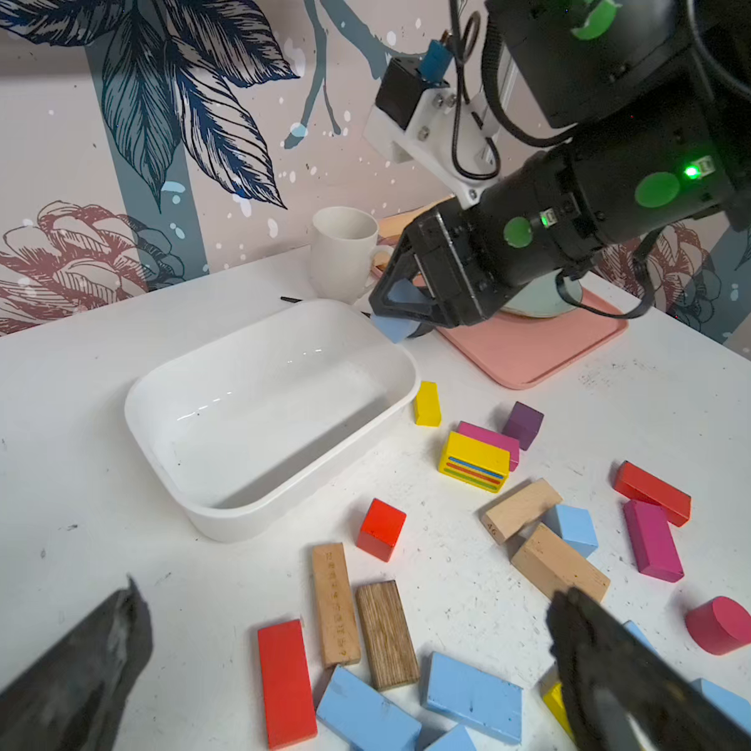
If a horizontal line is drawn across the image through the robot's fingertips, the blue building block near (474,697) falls below it.
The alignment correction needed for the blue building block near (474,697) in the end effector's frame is 0.083 m right and 0.211 m down.
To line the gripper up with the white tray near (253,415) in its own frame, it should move 0.091 m left and 0.144 m down.
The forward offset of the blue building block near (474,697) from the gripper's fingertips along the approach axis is 0.089 m.
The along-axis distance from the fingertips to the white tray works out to 0.294 m.
